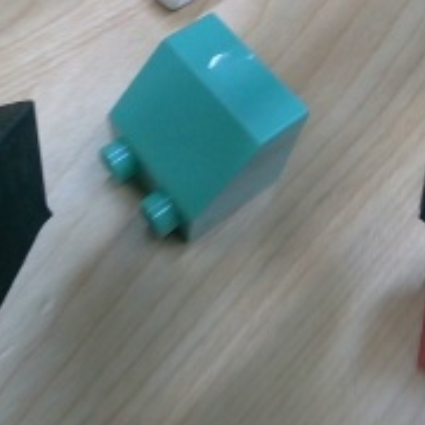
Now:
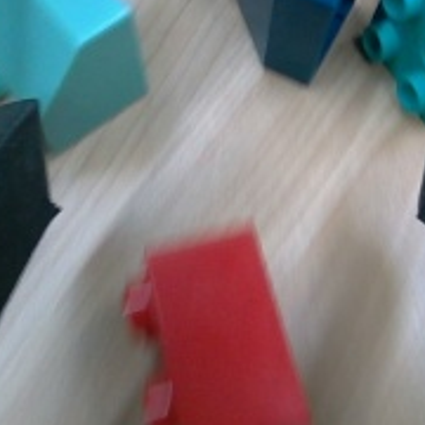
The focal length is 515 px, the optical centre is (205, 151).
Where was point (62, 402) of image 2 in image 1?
[402, 289]
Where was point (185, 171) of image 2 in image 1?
out of view
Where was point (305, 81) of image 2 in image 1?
out of view
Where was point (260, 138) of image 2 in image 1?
out of view
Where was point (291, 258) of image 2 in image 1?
out of view
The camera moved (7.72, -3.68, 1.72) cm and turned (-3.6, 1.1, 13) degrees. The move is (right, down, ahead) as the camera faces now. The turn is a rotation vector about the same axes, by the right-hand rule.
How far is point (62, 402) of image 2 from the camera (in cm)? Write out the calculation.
Same point in image 1: (402, 289)
Lens distortion: small
Without the rotation = (402, 289) rotated by (3.6, -1.1, -13) degrees = (410, 209)
Disparity in x = 410 - 62 = 348 px
Pixels from centre = 410 - 205 = 205 px
Depth = (focal length * move right - pixels from centre * move ahead) / disparity = (515 * 7.72 - 205 * 1.72) / 348 = (3975.8 - 352.6) / 348 = 3623.2 / 348 = 10.4 cm
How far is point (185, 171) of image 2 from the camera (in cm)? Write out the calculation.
Same point in image 1: out of view, so can't triangulate
Depth ~ 12.3 cm
